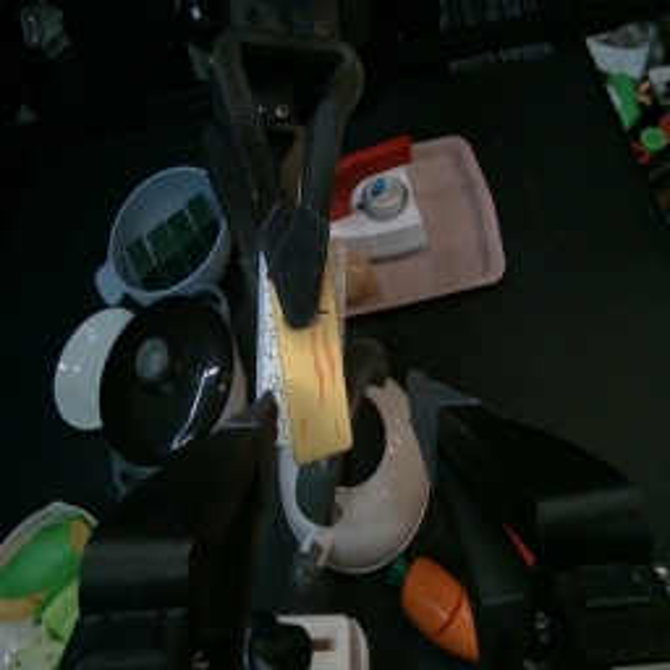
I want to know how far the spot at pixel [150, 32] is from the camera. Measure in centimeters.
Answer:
About 62.6 centimeters from the camera.
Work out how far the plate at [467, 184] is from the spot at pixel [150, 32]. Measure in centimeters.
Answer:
52.1 centimeters or so.
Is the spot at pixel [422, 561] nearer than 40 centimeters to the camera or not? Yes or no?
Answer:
yes
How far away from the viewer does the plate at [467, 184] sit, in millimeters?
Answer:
Approximately 431 millimeters.
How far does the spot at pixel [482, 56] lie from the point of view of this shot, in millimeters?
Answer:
Roughly 504 millimeters.
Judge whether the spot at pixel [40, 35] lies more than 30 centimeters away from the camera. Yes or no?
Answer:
yes
